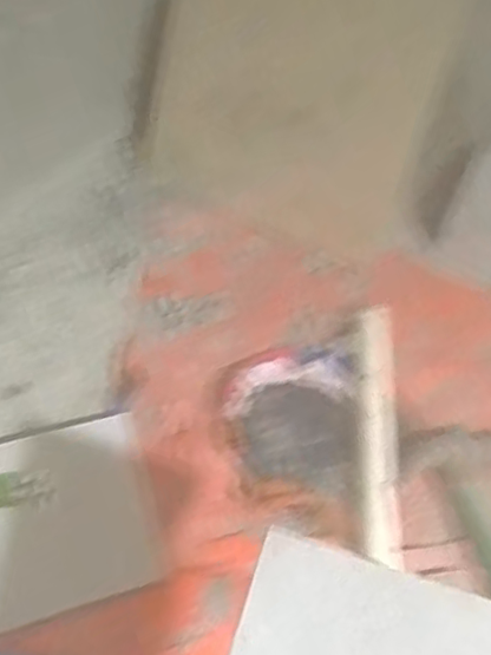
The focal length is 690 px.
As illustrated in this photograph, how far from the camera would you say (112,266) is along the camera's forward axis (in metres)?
0.728

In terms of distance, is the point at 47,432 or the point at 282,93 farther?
the point at 282,93

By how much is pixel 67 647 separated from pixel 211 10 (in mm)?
609

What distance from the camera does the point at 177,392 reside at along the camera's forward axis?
62.5cm

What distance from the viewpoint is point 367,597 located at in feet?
0.999

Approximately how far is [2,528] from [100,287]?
26.2cm

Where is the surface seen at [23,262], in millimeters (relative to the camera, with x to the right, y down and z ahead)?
(-229, -67, 716)

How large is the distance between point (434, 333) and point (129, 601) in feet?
1.251

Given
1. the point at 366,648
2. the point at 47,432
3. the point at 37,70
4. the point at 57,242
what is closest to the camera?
the point at 366,648

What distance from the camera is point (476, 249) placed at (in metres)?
0.720

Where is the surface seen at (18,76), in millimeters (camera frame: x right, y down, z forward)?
(-220, -244, 664)

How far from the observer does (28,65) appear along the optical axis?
66.6 centimetres

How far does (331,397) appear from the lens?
63.0cm

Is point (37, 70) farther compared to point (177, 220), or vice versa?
point (177, 220)

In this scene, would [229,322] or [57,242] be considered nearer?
[229,322]

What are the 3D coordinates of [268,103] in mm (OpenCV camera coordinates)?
(24, -237, 717)

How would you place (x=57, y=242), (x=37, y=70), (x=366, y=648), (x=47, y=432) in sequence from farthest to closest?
(x=57, y=242) → (x=37, y=70) → (x=47, y=432) → (x=366, y=648)

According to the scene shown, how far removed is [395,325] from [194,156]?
0.292m

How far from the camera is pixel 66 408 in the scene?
62.6cm

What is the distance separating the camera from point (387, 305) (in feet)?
2.284

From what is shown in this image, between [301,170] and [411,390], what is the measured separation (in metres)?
0.255

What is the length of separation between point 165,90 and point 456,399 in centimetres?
46.4

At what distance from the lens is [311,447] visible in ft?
1.959
